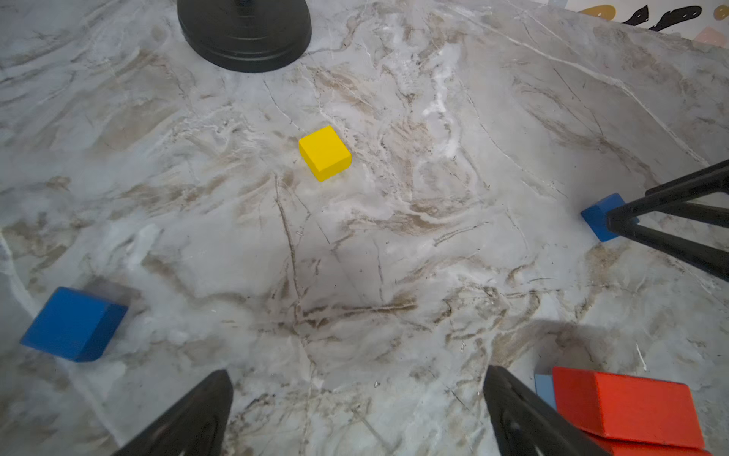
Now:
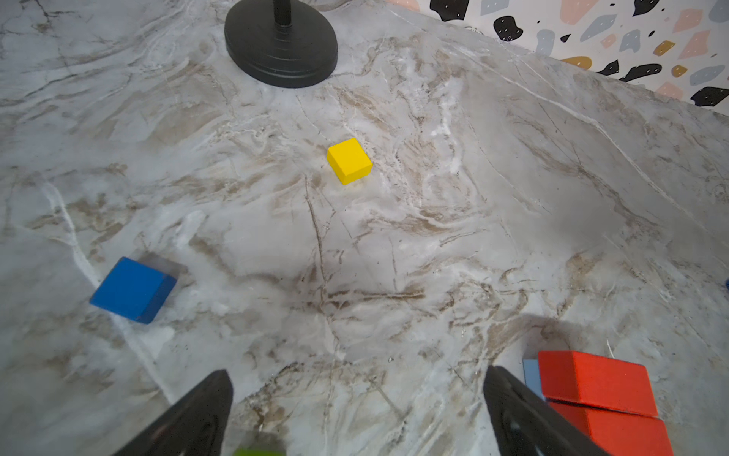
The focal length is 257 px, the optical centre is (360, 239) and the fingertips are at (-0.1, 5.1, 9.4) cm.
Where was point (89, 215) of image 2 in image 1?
[28, 238]
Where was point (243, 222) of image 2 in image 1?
[203, 234]
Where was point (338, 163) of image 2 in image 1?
[310, 157]
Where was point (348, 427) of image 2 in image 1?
out of view
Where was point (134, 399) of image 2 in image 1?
[81, 448]
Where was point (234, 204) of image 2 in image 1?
[192, 214]
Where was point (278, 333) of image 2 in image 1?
[245, 361]
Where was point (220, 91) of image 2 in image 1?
[176, 82]
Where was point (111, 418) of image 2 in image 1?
out of view
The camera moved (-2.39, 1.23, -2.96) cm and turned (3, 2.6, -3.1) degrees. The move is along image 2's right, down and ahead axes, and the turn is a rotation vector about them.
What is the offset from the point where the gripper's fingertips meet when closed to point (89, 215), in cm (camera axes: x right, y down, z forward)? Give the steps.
Same point in image 1: (28, 238)
Lens distortion: small
Without the rotation = (28, 238) rotated by (-3, -2.6, 3.1) degrees = (-5, 232)
Parallax in x = -5 - 89 = -94 px
Pixels from centre = -5 - 360 = -365 px
Depth = (focal length * move right - pixels from centre * move ahead) / parallax = (257 * (-2.39) - (-365) * (-2.96)) / (-94) = (-614.23 - 1080.4) / (-94) = -1694.63 / (-94) = 18.0 cm
Right of the camera = (x - centre x) * depth / focal length = (89 - 360) * 18.0 / 257 = -19.0 cm
Down from the camera = (y - centre y) * depth / focal length = (215 - 239) * 18.0 / 257 = -1.7 cm
Offset = (right, down, depth) - fingertips = (-19.0, -1.7, 18.0) - (-0.1, 5.1, 9.4) = (-18.9, -6.8, 8.6) cm
Between the fingers? no
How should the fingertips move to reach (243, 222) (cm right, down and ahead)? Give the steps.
Same point in image 1: (203, 234)
Lens distortion: small
Without the rotation = (203, 234) rotated by (-3, -2.6, 3.1) degrees = (187, 238)
Parallax in x = 187 - 243 = -56 px
Pixels from centre = 187 - 360 = -173 px
Depth = (focal length * move right - pixels from centre * move ahead) / parallax = (257 * (-2.39) - (-173) * (-2.96)) / (-56) = (-614.23 - 512.08) / (-56) = -1126.31 / (-56) = 20.1 cm
Right of the camera = (x - centre x) * depth / focal length = (243 - 360) * 20.1 / 257 = -9.2 cm
Down from the camera = (y - centre y) * depth / focal length = (222 - 239) * 20.1 / 257 = -1.3 cm
Offset = (right, down, depth) - fingertips = (-9.2, -1.3, 20.1) - (-0.1, 5.1, 9.4) = (-9.1, -6.4, 10.7) cm
Between the fingers? no
